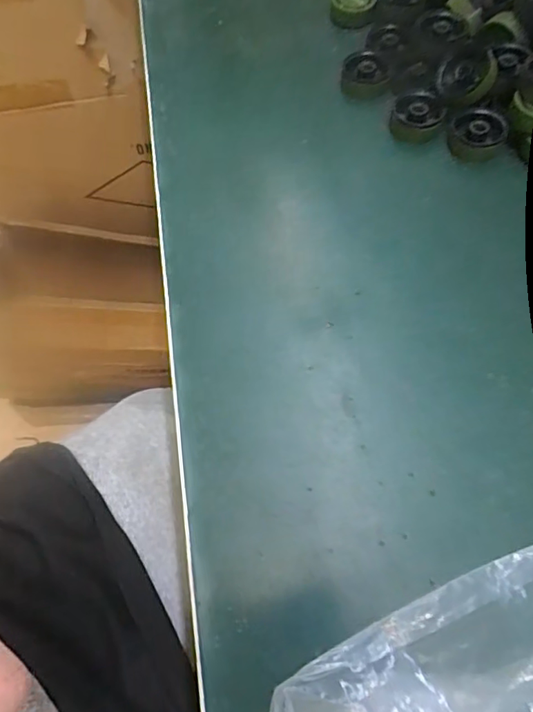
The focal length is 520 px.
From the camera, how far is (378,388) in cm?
20.1

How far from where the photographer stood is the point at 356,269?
228 millimetres

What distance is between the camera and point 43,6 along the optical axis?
64.9cm

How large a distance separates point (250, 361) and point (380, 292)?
6.4 cm

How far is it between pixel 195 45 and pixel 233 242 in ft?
0.486

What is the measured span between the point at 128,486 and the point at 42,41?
0.624 meters

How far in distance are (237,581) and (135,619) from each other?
0.684 feet

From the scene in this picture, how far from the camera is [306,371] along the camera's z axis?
20.5cm

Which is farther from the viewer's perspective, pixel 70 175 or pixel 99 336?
pixel 70 175

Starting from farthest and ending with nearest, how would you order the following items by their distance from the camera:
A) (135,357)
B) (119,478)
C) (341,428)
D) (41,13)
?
(135,357)
(41,13)
(119,478)
(341,428)

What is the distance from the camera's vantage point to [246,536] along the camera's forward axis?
17.8cm

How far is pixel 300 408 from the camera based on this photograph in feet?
0.652

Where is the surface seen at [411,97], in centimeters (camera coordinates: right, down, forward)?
(7.2, -12.8, 26.0)

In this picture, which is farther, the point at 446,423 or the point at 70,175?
the point at 70,175

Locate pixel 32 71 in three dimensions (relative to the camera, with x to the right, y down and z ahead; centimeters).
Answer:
(-32.1, -39.1, 72.1)

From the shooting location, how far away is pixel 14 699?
112 millimetres

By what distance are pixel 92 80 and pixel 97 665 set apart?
28.66 inches

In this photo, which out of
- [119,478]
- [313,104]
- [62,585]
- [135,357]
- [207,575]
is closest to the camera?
[207,575]

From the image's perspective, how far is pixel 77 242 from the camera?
87.9 centimetres

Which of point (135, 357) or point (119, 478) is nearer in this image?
point (119, 478)

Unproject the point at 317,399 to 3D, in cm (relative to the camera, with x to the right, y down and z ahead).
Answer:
(1.9, 1.6, 20.0)

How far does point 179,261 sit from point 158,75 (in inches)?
5.00

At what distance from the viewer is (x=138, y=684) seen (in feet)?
1.062
